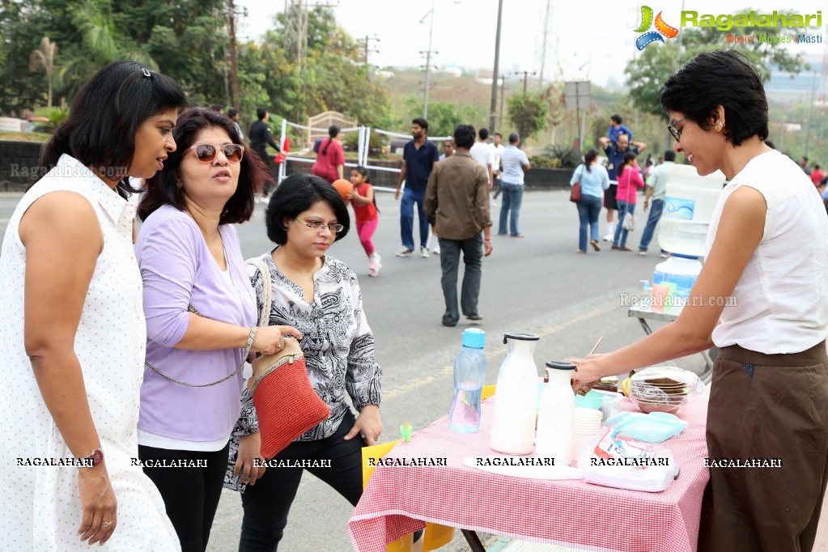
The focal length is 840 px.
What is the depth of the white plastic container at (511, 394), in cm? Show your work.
Edge pixels: (522, 333), (510, 454)
Actual size ≈ 36.2 cm
Size in the image = √((522 - 510)² + (454 - 333)²) = 122 px
Depth = focal length × actual size / size in the image = 840 × 36.2 / 122 = 249.2 cm
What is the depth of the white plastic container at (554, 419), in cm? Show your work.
Edge pixels: (563, 361), (556, 464)
Actual size ≈ 29.9 cm
Size in the image = √((563 - 556)² + (464 - 361)²) = 103 px
Depth = focal length × actual size / size in the image = 840 × 29.9 / 103 = 243.8 cm
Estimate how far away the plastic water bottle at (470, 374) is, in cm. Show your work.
Edge pixels: (474, 327), (464, 432)
Actual size ≈ 34.1 cm
Size in the image = √((474 - 464)² + (432 - 327)²) = 105 px
Depth = focal length × actual size / size in the image = 840 × 34.1 / 105 = 272.8 cm
